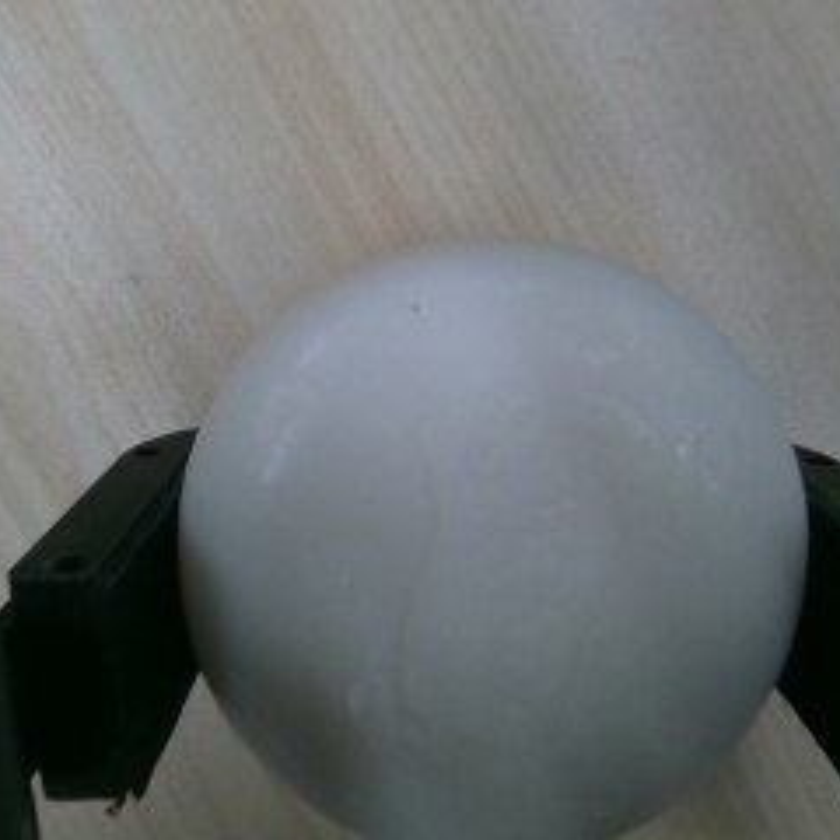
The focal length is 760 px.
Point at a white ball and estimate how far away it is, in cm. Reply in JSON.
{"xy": [495, 519], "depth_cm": 6.7}
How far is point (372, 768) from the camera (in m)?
0.071
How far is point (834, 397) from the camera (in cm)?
11.2
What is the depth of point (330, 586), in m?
0.069
